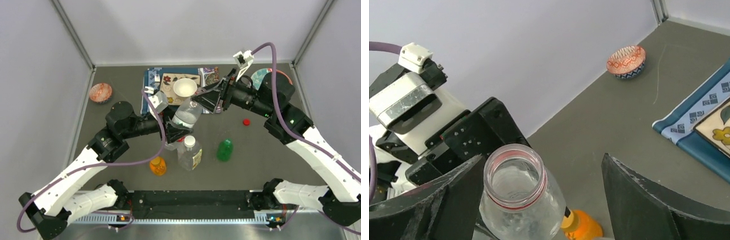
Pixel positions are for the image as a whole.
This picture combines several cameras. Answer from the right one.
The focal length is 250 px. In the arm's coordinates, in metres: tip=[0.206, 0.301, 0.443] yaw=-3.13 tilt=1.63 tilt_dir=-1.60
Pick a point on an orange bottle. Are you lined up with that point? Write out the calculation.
Orange bottle: pixel (585, 228)
Going straight down, the gripper lands at: (545, 161)
Offset right in the picture ≈ -0.109 m, after correcting for the viewing angle (in raw pixels, the point is right of the landing spot)
Offset up in the picture ≈ 0.102 m, after correcting for the viewing angle (in raw pixels, the point is below the landing spot)
Picture right, in the arm's axes = (cos(yaw), sin(yaw)) = (cos(-3.13), sin(-3.13)) = (-1.000, -0.012)
Picture up, in the arm's axes = (-sin(yaw), cos(yaw)) = (0.012, -1.000)
Move = offset right × picture right + offset up × picture up = -0.109 × (-1.000, -0.012) + 0.102 × (0.012, -1.000) = (0.110, -0.101) m
Target = tip + move = (0.206, 0.301) + (0.110, -0.101) = (0.316, 0.200) m
Length of the move = √(0.110² + (-0.101)²) = 0.149 m
Lined up (within 0.02 m)? 0.149 ≥ 0.02, so no
